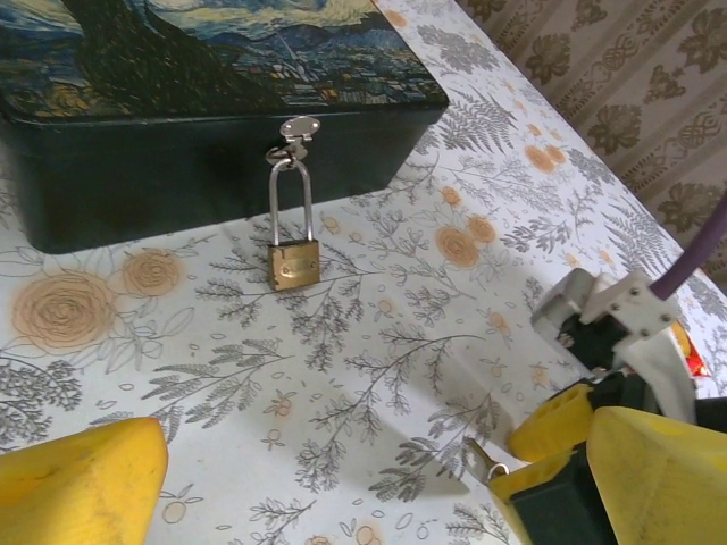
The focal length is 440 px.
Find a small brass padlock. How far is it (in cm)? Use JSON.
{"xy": [291, 263], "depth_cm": 25.1}
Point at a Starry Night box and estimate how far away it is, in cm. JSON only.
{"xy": [216, 68], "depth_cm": 20.8}
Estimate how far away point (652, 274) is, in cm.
47.3
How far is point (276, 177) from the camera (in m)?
0.238
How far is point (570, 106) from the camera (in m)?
0.635
